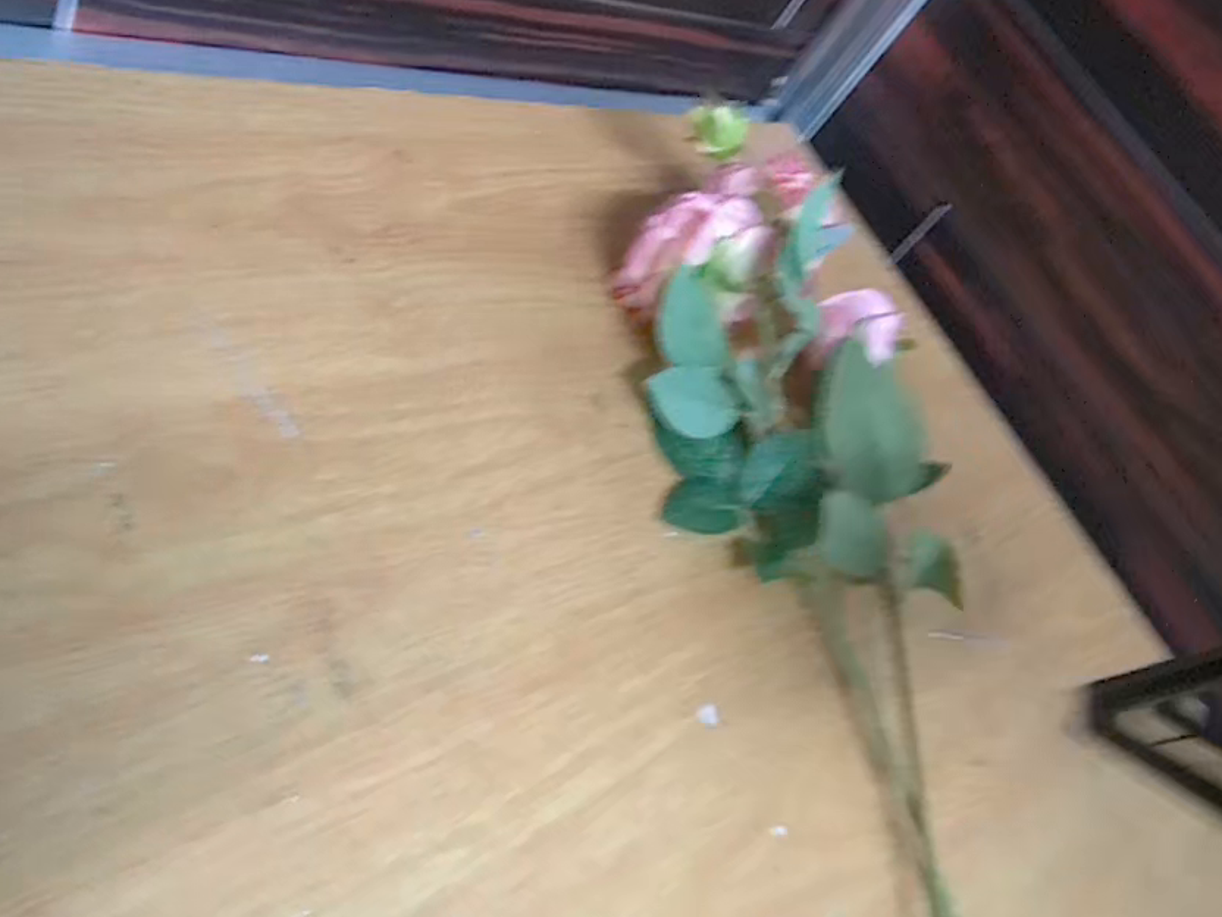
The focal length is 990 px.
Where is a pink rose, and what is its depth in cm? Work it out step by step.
Position in the image: (692, 224)
Edge pixels: (613, 279), (757, 210)
Size in the image = √((757 - 613)² + (279 - 210)²) = 160 px
True size ≈ 7.4 cm
Distance from the camera = focal length × true size / size in the image = 990 × 7.4 / 160 = 45.8 cm
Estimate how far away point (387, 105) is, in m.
0.47
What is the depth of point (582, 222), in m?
0.50
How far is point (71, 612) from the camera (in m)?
0.27
